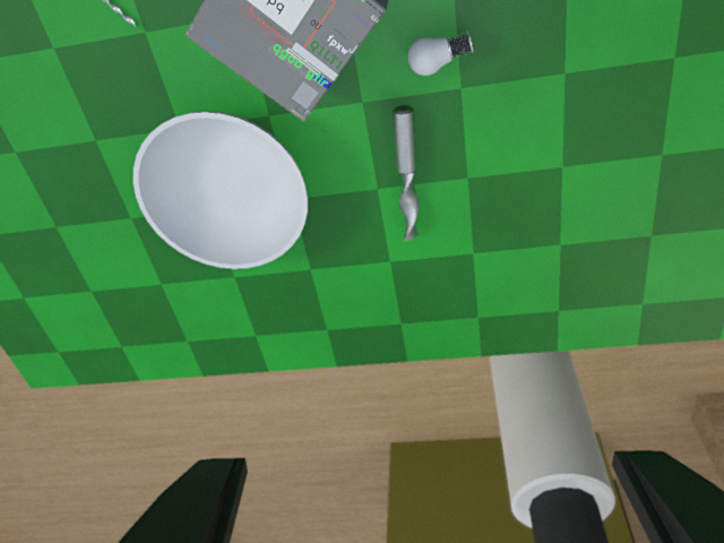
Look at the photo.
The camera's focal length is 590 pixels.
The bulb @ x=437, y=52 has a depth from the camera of 308 millimeters.
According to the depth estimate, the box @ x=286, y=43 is 279 millimeters from the camera.
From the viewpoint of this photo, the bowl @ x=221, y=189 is 380 millimeters away.
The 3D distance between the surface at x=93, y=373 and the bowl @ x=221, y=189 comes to 229 millimeters.
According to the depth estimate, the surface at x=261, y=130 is 325 millimeters from the camera.
